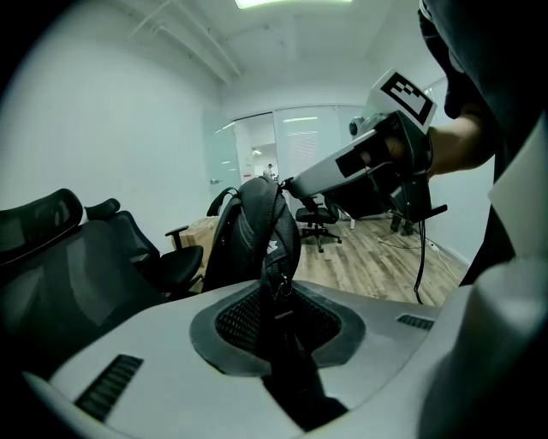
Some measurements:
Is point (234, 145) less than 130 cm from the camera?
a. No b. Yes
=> a. No
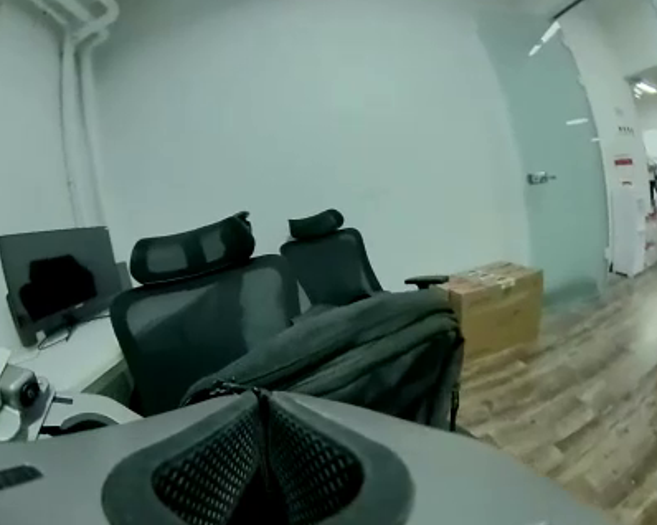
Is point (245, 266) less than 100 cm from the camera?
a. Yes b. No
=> a. Yes
